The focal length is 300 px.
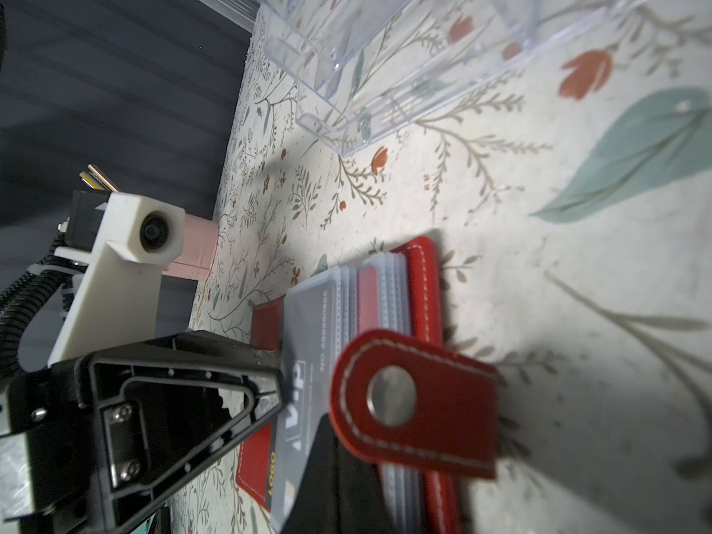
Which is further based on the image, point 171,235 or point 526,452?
point 171,235

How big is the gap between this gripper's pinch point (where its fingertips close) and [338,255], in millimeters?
72

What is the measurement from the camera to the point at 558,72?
0.075 meters

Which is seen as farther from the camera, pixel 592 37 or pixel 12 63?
pixel 12 63

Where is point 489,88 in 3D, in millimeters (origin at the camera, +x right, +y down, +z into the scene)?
(39, -49, 89)

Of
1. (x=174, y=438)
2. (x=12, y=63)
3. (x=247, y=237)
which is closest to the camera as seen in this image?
(x=174, y=438)

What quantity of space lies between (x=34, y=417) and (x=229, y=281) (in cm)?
19.9

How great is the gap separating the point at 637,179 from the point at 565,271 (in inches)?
0.79

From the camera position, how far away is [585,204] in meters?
0.066

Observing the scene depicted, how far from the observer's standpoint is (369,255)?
122mm

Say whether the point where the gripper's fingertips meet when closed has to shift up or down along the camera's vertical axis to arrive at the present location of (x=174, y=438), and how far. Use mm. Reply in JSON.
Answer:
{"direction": "down", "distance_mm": 23}

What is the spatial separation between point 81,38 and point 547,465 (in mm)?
735

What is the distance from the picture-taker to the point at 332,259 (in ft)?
0.478

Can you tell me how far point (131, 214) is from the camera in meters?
0.137

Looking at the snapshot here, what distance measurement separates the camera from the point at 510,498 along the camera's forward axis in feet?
0.221

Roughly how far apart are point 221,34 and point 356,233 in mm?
651

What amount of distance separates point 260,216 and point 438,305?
208 millimetres

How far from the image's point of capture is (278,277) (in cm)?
19.8

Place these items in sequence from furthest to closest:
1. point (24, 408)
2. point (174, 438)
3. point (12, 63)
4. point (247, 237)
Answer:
point (12, 63), point (247, 237), point (174, 438), point (24, 408)

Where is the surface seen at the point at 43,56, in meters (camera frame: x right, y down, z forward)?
(-0.488, -0.306, 0.438)

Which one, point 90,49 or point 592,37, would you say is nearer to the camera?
point 592,37

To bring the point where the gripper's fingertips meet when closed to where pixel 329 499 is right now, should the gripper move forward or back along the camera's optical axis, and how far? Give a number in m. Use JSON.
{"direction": "back", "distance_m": 0.031}

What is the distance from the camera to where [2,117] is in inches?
16.54

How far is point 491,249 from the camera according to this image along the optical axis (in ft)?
0.265

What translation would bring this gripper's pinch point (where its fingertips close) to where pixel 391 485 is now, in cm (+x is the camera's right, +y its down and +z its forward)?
(1.2, -0.1, -2.4)

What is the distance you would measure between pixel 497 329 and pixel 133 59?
69.2 cm

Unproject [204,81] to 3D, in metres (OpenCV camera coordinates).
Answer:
(-0.293, -0.332, 0.557)
